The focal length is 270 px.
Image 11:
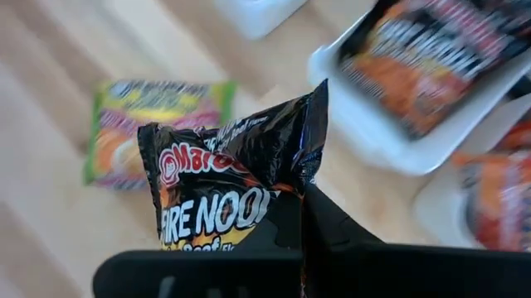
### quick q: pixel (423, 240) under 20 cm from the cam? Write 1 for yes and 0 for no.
0

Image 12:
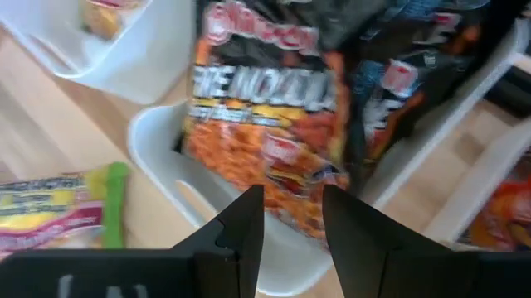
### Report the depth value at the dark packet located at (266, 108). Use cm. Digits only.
13.5

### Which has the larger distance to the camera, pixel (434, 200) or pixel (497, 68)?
pixel (434, 200)

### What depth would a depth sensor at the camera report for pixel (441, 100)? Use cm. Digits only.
14.8

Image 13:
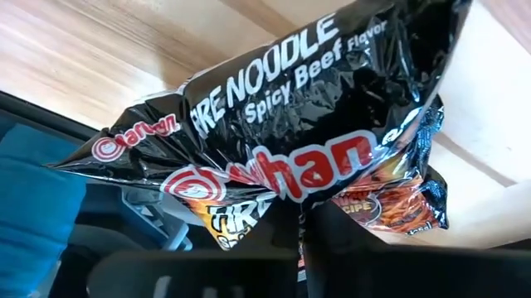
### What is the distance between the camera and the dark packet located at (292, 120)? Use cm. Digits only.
7.6

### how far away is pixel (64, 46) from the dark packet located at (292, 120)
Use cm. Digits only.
10.0

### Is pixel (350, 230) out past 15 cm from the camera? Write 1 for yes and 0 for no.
0

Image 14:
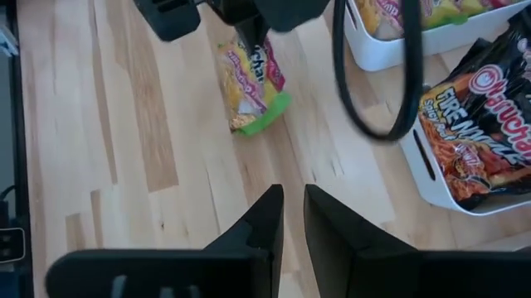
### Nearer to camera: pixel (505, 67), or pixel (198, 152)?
pixel (505, 67)

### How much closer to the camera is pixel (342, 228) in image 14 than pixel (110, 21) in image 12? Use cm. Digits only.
14.4

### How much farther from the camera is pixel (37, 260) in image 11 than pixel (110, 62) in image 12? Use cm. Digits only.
8.7

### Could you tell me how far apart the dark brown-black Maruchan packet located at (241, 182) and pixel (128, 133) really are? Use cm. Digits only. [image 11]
18.3

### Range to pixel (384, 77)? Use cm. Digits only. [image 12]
14.0

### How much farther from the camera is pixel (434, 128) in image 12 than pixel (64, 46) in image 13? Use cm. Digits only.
3.6

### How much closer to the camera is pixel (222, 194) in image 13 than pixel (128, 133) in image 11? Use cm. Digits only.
15.0

